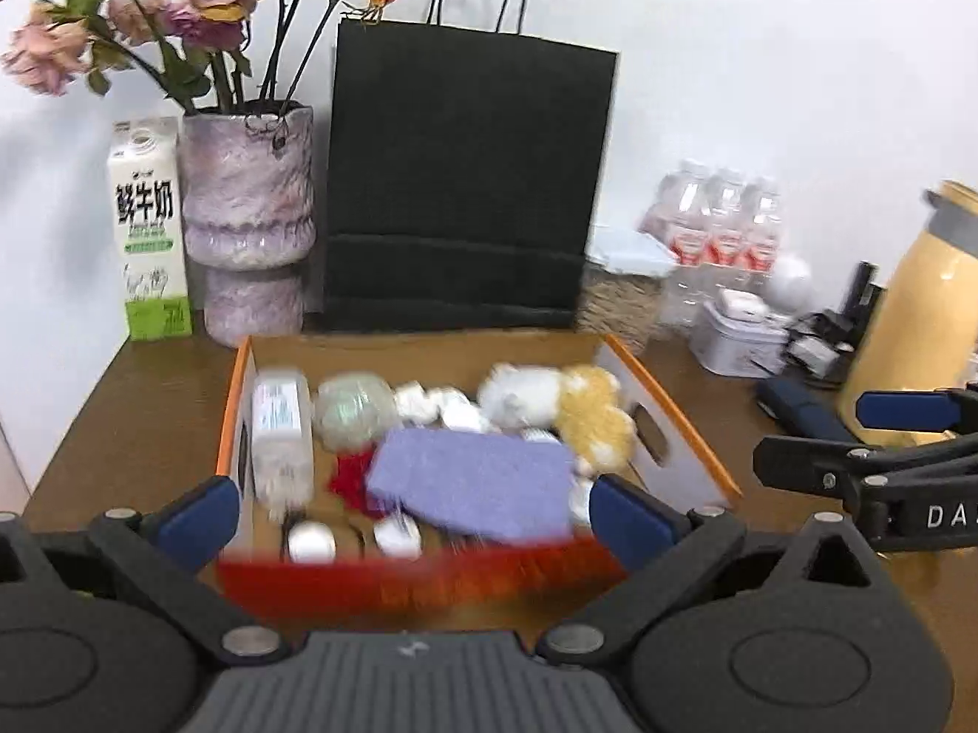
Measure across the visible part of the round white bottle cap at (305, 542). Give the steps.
Physical size: about 3.1 cm
Opposite edges: (287, 542), (335, 542)
Size in the image = 335 - 287 = 48 px
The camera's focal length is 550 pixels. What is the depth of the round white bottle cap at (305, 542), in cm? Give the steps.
Distance from the camera = focal length * physical size / size in the image = 550 * 3.1 / 48 = 35.5 cm
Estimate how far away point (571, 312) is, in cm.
55.0
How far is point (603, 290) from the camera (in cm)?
54.9
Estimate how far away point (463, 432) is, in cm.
40.5
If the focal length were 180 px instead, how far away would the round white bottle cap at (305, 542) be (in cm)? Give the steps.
Distance from the camera = focal length * physical size / size in the image = 180 * 3.1 / 48 = 11.6 cm
